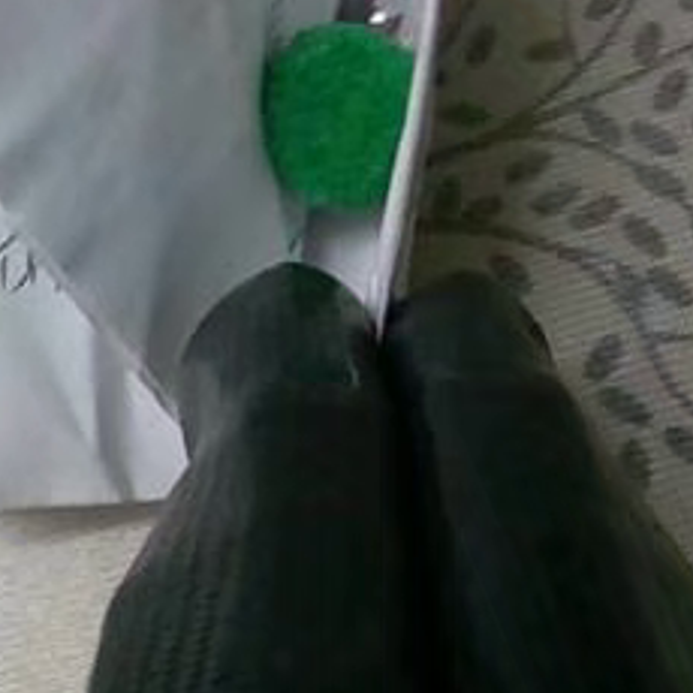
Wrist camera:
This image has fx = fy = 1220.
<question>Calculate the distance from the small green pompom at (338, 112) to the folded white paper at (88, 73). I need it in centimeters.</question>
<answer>They're about 2.8 cm apart.</answer>
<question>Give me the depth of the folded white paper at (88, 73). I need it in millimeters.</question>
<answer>113 mm from the camera.</answer>
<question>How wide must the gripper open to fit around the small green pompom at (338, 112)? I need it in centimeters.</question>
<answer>Roughly 1.5 cm.</answer>
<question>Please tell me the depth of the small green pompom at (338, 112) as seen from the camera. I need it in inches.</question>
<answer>5.0 in from the camera.</answer>
